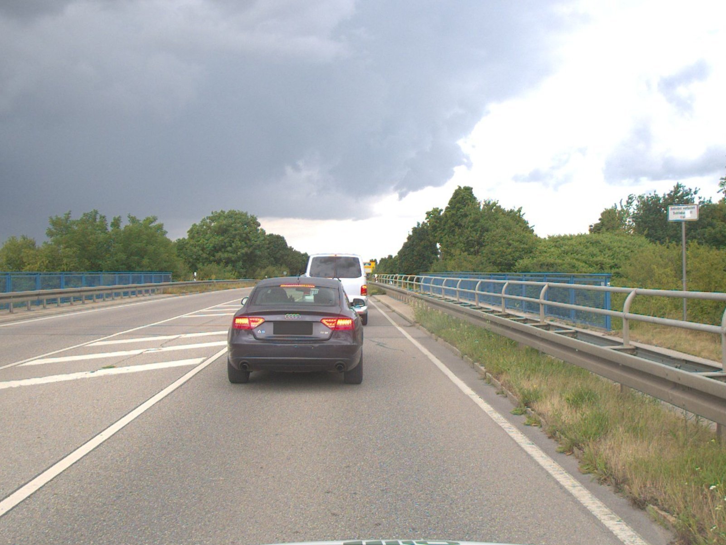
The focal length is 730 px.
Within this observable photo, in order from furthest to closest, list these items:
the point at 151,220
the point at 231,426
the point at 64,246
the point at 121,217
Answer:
the point at 151,220 > the point at 121,217 > the point at 64,246 > the point at 231,426

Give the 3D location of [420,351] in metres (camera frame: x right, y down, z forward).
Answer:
(1.11, 1.45, 14.21)

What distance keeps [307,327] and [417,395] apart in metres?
1.59

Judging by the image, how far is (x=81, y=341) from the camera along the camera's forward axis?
15.5m

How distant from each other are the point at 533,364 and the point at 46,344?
10244 mm

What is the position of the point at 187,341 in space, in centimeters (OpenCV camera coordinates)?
(-373, 140, 1563)

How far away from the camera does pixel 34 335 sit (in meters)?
16.7

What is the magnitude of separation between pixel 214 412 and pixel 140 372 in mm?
3390

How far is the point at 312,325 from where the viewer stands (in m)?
9.20

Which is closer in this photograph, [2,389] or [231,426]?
[231,426]

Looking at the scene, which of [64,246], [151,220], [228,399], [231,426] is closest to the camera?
[231,426]

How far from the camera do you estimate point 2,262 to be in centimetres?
4252

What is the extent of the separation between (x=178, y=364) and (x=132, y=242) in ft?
120

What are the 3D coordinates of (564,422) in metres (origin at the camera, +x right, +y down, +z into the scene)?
(1.71, 1.21, 6.22)

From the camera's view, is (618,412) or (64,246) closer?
(618,412)

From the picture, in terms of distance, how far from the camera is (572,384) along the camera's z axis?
319 inches

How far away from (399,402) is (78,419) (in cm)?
350

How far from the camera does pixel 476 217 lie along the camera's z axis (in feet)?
172

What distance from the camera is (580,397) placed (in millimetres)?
7207

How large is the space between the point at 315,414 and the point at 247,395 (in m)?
1.43

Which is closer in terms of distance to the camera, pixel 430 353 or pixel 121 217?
pixel 430 353

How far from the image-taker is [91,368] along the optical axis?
36.9ft

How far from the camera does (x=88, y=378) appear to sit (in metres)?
10.2
